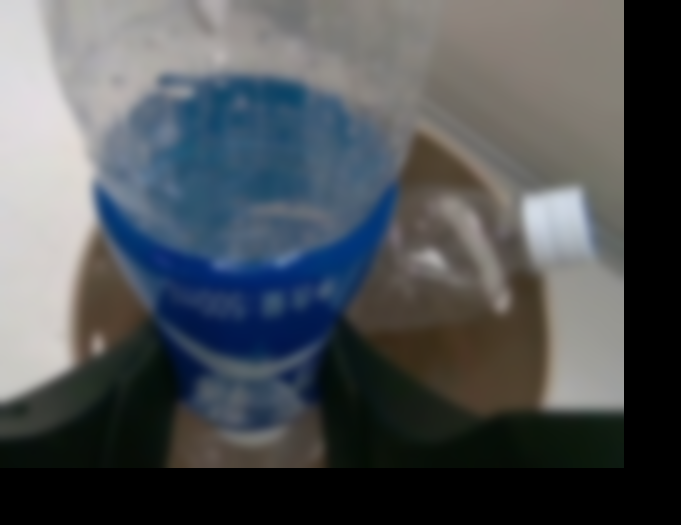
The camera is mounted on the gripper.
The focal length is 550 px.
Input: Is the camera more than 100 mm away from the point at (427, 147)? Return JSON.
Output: {"estimate": true}
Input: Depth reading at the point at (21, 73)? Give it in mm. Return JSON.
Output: {"estimate_mm": 495}
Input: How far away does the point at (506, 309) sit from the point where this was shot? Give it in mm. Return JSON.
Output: {"estimate_mm": 255}
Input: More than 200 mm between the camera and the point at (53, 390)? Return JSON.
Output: {"estimate": false}
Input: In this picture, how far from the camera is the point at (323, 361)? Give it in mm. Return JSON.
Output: {"estimate_mm": 119}
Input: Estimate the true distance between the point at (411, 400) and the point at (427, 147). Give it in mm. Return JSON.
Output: {"estimate_mm": 173}
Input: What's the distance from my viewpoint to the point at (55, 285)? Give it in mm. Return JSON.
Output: {"estimate_mm": 434}
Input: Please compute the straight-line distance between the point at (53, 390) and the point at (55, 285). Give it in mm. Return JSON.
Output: {"estimate_mm": 391}
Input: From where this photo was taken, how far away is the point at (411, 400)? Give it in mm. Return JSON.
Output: {"estimate_mm": 83}
